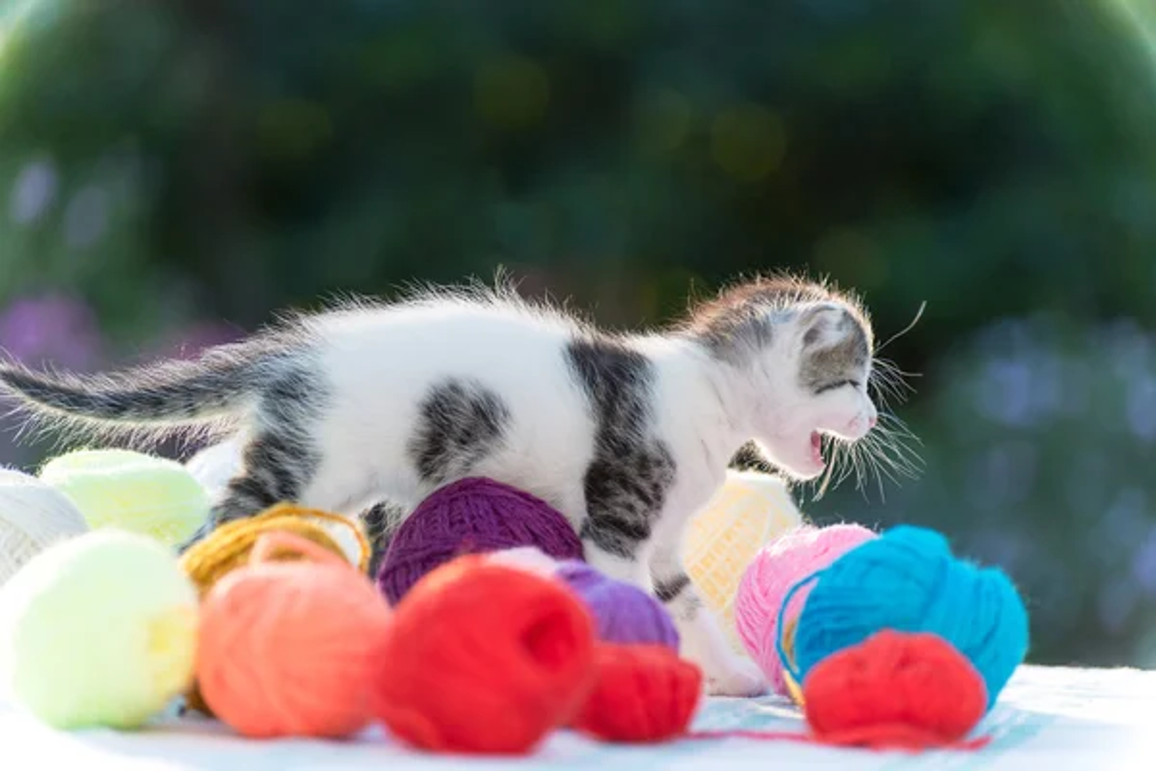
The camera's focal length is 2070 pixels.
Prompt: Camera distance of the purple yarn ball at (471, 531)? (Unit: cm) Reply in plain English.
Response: About 72.1cm.

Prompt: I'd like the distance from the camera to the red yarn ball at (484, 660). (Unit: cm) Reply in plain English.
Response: Around 55.9cm.

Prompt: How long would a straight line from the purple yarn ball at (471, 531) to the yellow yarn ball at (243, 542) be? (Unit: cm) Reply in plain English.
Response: They're about 8.4cm apart.

